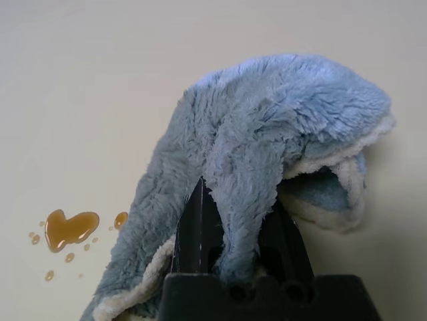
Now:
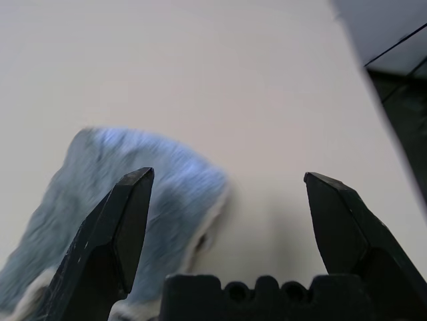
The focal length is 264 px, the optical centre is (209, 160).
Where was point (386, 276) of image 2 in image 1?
on the gripper
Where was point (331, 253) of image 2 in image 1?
on the gripper
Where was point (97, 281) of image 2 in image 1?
on the gripper
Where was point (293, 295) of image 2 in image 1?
on the gripper
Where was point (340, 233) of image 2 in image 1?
on the gripper
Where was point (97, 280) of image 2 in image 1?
on the gripper
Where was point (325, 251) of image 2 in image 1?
on the gripper
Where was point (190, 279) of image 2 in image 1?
on the gripper
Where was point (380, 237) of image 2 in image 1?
on the gripper
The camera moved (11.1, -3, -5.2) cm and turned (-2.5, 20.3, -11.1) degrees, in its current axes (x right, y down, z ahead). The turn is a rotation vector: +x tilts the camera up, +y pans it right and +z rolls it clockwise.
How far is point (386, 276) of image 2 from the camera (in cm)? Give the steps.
Match in image 1: it moves with the camera, so can't triangulate
Depth by eye ≈ 7.4 cm
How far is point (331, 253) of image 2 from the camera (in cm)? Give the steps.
Match in image 1: it moves with the camera, so can't triangulate
Depth by eye ≈ 9.9 cm
